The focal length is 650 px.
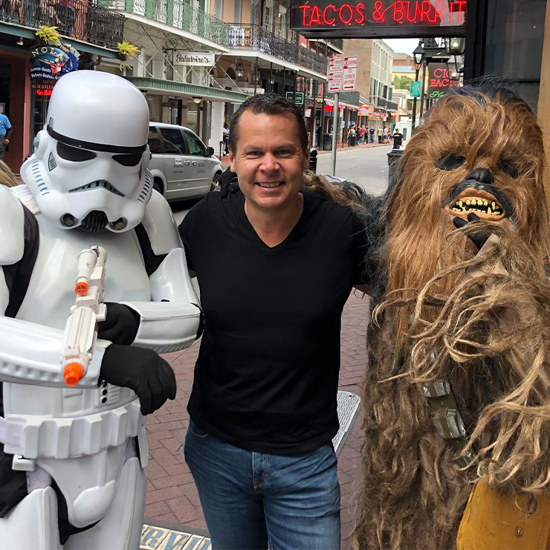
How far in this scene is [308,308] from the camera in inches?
77.3

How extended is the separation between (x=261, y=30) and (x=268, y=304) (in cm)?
2638

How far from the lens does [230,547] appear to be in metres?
2.12

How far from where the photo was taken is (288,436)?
6.47 feet

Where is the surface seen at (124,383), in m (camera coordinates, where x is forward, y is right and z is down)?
(1.60, -0.37, 0.27)

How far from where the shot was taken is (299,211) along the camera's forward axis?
2.08 m

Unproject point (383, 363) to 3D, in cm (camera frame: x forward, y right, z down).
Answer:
(197, 33, 27)

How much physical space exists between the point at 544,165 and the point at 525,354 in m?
0.74

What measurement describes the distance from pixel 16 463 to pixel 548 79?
3.05 metres

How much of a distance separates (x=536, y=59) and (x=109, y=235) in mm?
3480

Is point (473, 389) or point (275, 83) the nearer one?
point (473, 389)

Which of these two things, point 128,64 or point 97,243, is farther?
point 128,64

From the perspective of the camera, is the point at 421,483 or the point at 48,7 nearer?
the point at 421,483

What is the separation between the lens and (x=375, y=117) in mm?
61594

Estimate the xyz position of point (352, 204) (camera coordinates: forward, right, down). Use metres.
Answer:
(2.29, 0.27, -0.25)

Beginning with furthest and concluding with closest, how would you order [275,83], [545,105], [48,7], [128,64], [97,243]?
1. [275,83]
2. [128,64]
3. [48,7]
4. [545,105]
5. [97,243]

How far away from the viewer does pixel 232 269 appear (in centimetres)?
201

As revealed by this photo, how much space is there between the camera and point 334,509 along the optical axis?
6.61 ft

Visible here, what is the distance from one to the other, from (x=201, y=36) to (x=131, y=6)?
14.8ft

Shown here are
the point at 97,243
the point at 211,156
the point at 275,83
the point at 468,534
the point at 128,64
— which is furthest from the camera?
the point at 275,83

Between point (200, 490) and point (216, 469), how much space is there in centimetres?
15

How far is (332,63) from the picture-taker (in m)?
11.4

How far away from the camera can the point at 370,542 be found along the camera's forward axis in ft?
6.97
